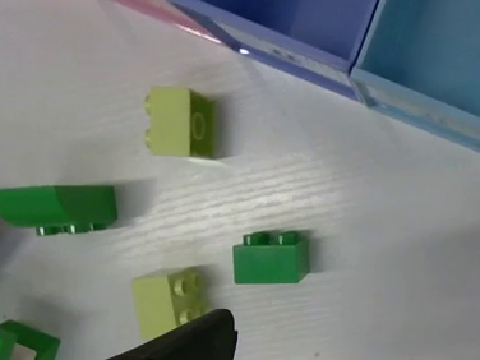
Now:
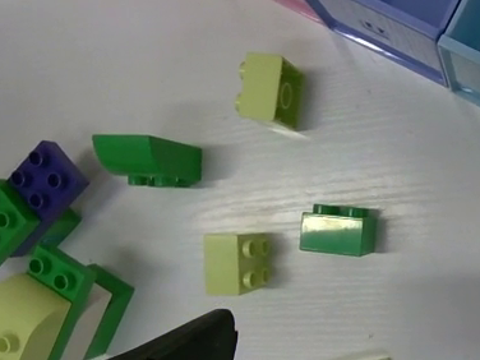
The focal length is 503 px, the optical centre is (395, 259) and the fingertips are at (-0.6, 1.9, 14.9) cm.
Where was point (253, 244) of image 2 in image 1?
[185, 282]
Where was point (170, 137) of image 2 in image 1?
[77, 180]
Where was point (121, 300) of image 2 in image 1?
[48, 355]
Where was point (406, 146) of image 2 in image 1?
[329, 164]
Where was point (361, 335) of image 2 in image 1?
[308, 354]
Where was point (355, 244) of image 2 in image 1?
[290, 269]
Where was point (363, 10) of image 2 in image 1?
[272, 45]
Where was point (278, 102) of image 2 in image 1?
[191, 135]
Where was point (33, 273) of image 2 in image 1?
out of view
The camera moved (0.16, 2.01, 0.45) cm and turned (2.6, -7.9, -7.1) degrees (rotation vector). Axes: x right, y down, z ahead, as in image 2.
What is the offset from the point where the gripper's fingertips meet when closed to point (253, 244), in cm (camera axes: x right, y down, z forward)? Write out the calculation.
Same point in image 1: (185, 282)
Lens distortion: small
With the camera's turn undone = (185, 282) rotated by (-2.6, 7.9, 7.1) degrees = (259, 282)
Parallax in y = 282 - 244 = 38 px
Pixels from centre = 282 - 259 = 23 px
Depth = (focal length * move down - pixels from centre * move ahead) / parallax = (503 * 2.01 - 23 * 0.45) / 38 = (1011.03 - 10.35) / 38 = 1000.68 / 38 = 26.3 cm
Right of the camera = (x - centre x) * depth / focal length = (253 - 395) * 26.3 / 503 = -7.4 cm
Down from the camera = (y - centre y) * depth / focal length = (244 - 259) * 26.3 / 503 = -0.8 cm
From the fingertips = (right, down, depth) - fingertips = (-7.4, -0.8, 26.3) - (-0.6, 1.9, 14.9) = (-6.8, -2.7, 11.4) cm
Between the fingers? no
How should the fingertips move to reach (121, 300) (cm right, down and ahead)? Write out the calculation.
Same point in image 1: (48, 355)
Lens distortion: small
With the camera's turn undone = (48, 355) rotated by (-2.6, 7.9, 7.1) degrees = (130, 334)
Parallax in y = 334 - 300 = 34 px
Pixels from centre = 334 - 259 = 75 px
Depth = (focal length * move down - pixels from centre * move ahead) / parallax = (503 * 2.01 - 75 * 0.45) / 34 = (1011.03 - 33.75) / 34 = 977.28 / 34 = 28.7 cm
Right of the camera ≈ -15.8 cm
Down from the camera ≈ 2.4 cm
From the fingertips = (right, down, depth) - fingertips = (-15.8, 2.4, 28.7) - (-0.6, 1.9, 14.9) = (-15.2, 0.5, 13.8) cm
Between the fingers? no
